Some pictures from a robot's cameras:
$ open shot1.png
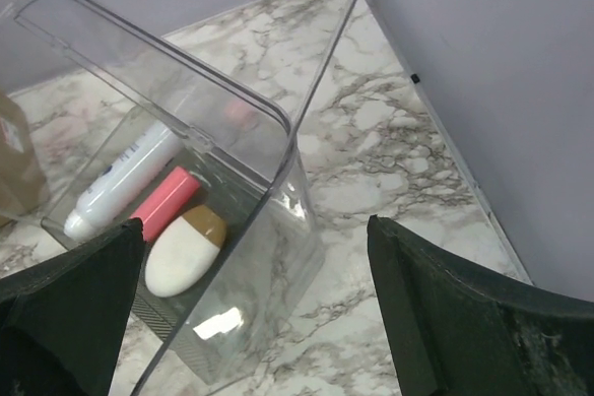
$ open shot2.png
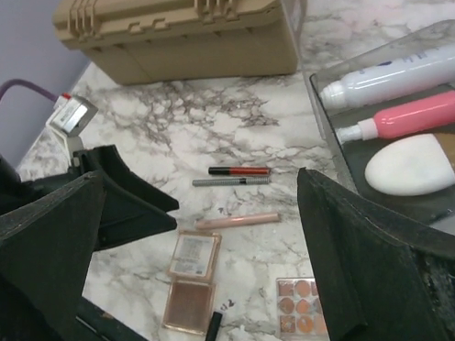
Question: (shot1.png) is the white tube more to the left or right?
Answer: Left.

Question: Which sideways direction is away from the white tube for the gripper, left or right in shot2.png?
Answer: Left.

